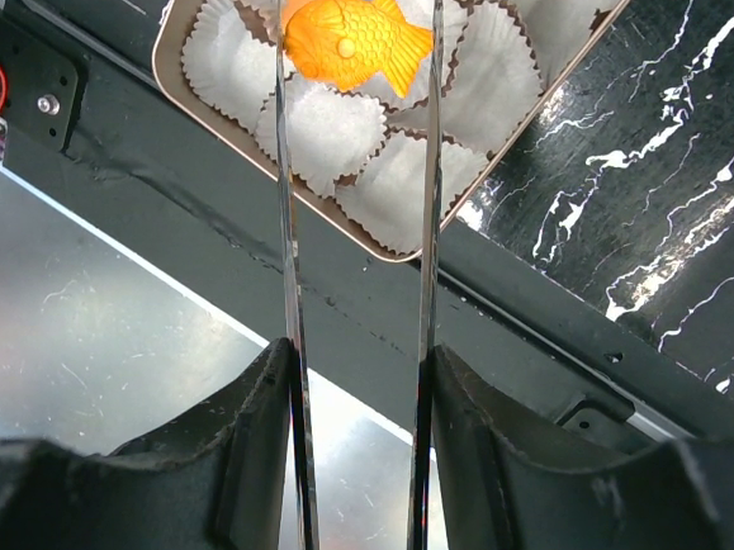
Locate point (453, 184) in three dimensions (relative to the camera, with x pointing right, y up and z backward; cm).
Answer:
(5.0, 5.2, -28.7)

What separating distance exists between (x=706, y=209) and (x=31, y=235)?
49.2 cm

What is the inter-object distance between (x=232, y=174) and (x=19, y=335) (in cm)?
29.1

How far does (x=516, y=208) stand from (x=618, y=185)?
0.189ft

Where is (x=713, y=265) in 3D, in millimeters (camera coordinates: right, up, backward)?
(202, 6, -287)

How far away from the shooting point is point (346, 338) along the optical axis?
36.7 cm

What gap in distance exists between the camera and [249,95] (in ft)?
0.992

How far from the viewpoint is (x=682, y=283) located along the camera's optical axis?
29.4 centimetres

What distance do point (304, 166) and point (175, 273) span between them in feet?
0.508

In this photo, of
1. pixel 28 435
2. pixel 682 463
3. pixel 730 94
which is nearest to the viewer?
pixel 682 463

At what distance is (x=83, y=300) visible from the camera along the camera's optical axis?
42.5 centimetres

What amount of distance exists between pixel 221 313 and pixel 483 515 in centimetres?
33.4

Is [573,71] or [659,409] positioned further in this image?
[659,409]

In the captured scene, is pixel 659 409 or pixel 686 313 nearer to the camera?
pixel 686 313

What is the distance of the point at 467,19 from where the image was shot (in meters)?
0.257

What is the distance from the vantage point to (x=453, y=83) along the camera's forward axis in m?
0.277

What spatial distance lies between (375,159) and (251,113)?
8.2 cm

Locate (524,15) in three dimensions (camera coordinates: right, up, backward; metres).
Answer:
(0.082, 0.136, -0.262)

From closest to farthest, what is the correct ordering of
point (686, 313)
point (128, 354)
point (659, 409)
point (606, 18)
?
point (606, 18) → point (686, 313) → point (659, 409) → point (128, 354)

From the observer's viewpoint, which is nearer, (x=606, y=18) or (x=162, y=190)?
(x=606, y=18)

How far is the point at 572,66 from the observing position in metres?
0.223

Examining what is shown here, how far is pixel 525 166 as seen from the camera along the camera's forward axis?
295mm

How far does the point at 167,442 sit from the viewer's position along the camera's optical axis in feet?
0.250
